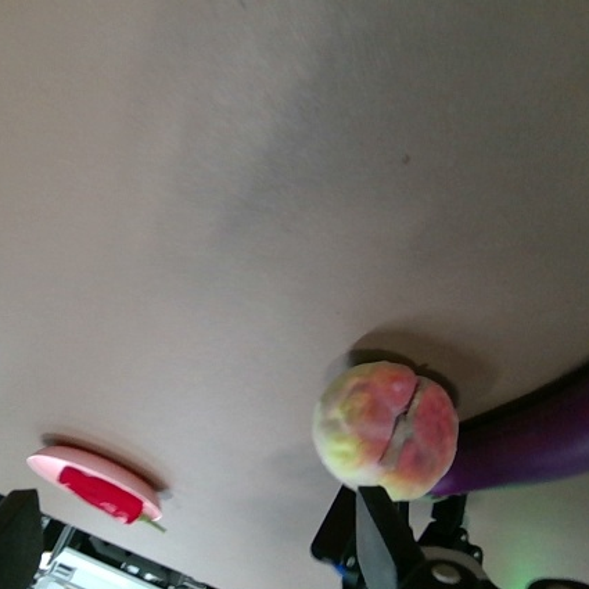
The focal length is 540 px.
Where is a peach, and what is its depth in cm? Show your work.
Location: (387, 424)
Edges: (316, 408), (454, 448)
Apparent size = sqrt((454 - 316)^2 + (448 - 408)^2) = 144 px
Physical size: about 7.6 cm
Depth = focal length * physical size / apparent size = 540 * 7.6 / 144 = 28.5 cm
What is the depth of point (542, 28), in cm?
15.5
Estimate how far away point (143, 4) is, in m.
0.191
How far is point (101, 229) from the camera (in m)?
0.308
